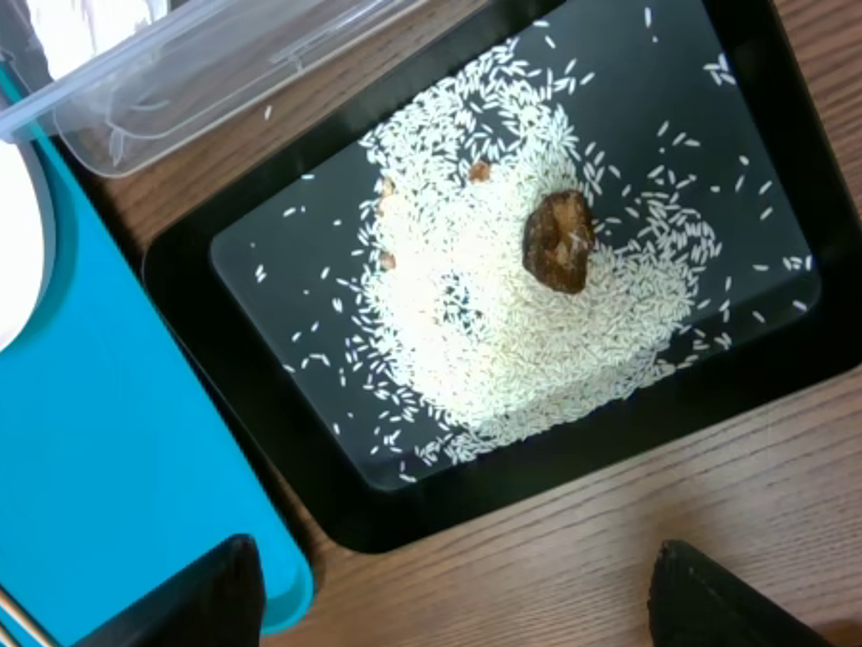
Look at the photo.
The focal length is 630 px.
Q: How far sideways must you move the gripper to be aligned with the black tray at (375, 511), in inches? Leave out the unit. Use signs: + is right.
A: -1.7
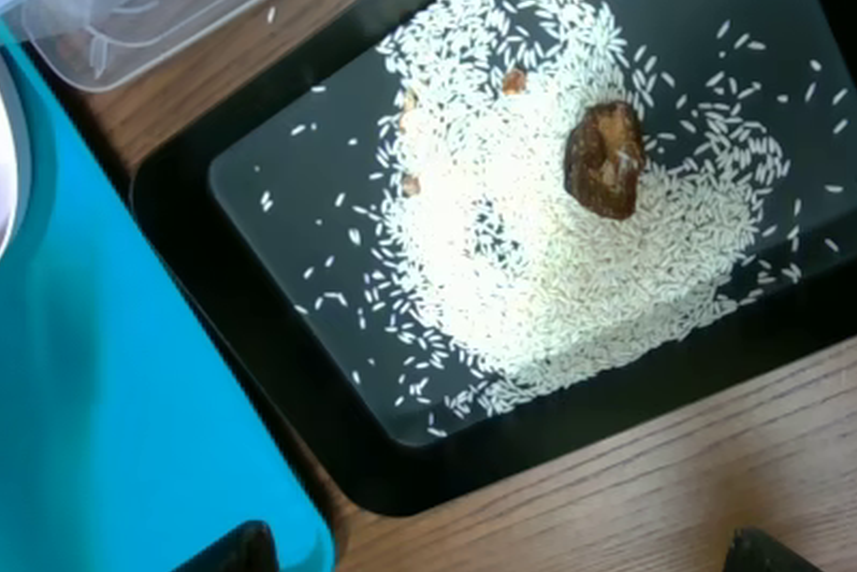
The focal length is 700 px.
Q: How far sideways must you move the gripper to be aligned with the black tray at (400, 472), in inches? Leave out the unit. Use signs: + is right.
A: -1.9
